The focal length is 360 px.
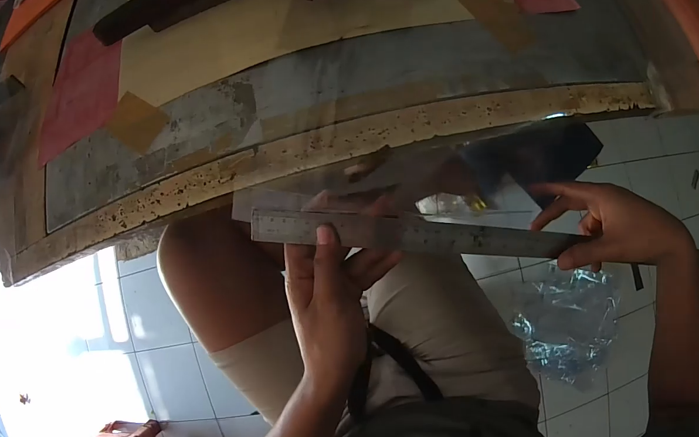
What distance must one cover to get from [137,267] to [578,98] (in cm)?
144.9

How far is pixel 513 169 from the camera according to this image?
44.49 inches

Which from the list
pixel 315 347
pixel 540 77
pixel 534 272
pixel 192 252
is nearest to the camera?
pixel 315 347

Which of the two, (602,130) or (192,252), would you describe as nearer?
(192,252)

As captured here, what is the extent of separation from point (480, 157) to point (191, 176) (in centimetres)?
103.0

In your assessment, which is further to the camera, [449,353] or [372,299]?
[372,299]

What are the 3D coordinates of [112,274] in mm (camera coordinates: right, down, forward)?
(-974, 200, 1226)

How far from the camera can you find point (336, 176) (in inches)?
11.73

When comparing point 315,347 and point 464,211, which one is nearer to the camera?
point 315,347

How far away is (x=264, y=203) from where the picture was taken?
11.77 inches

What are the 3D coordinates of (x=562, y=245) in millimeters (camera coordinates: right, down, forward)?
(202, 23, 302)

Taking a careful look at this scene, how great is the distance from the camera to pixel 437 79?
0.305 metres

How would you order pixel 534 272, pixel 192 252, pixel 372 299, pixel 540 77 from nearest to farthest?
1. pixel 540 77
2. pixel 192 252
3. pixel 372 299
4. pixel 534 272

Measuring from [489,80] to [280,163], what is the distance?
20.4 centimetres

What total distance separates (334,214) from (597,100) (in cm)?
29.5

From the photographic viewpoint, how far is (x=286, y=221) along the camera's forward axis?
0.298 metres

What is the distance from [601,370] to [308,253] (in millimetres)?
1352

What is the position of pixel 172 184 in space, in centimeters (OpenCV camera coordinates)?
(-16.9, -3.5, 31.3)

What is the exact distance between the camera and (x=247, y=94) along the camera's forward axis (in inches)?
12.45

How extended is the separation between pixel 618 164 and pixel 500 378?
123.3 centimetres

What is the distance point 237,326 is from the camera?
433 millimetres

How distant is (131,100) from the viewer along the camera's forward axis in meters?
0.325

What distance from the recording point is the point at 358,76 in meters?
0.313
